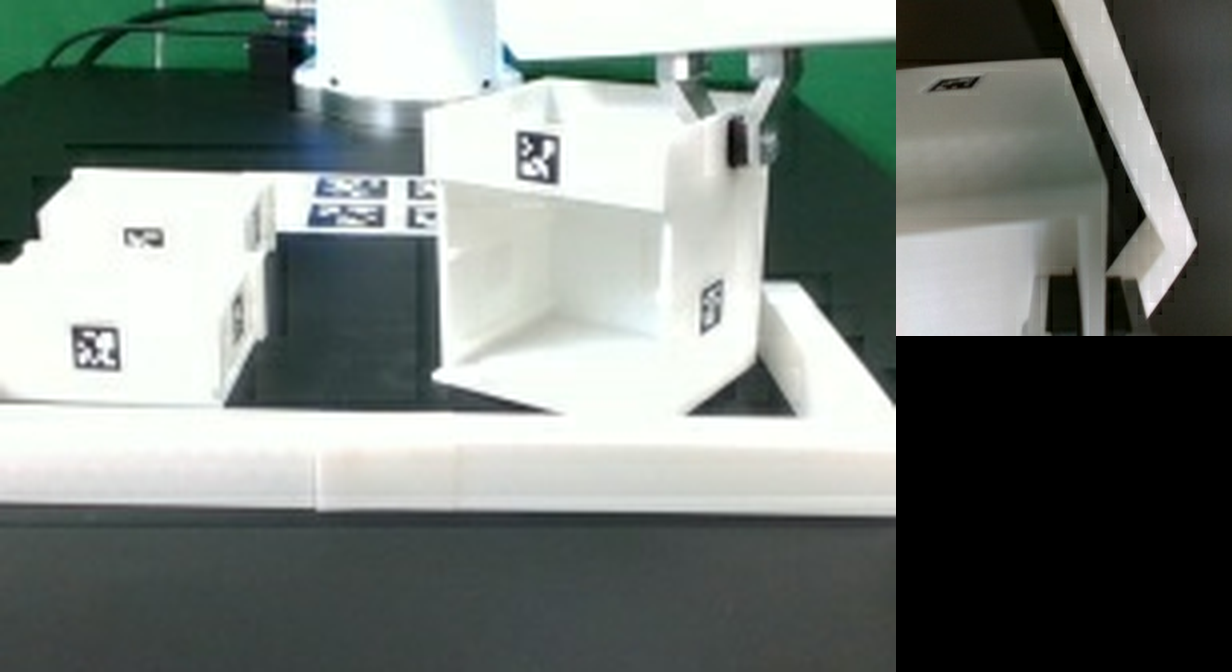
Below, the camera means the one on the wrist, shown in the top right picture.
Measured from the camera, the spot at pixel (x=1145, y=254) is 19 cm away.
The distance from the camera to the spot at pixel (x=930, y=17) is 15 cm.
The estimated depth of the spot at pixel (x=1152, y=75) from the camera is 18 cm.
Between the spot at pixel (x=1118, y=259) and the spot at pixel (x=1152, y=75), the distance is 9 cm.
In terms of distance to the camera, between the spot at pixel (x=1082, y=102) and the spot at pixel (x=1118, y=259) the larger belongs to the spot at pixel (x=1118, y=259).
The estimated distance from the spot at pixel (x=1033, y=29) to the spot at pixel (x=1199, y=282) is 20 cm.
The vector from the spot at pixel (x=930, y=17) to the spot at pixel (x=1082, y=102) has a length of 10 cm.
In this image, the depth of the spot at pixel (x=1199, y=282) is roughly 23 cm.
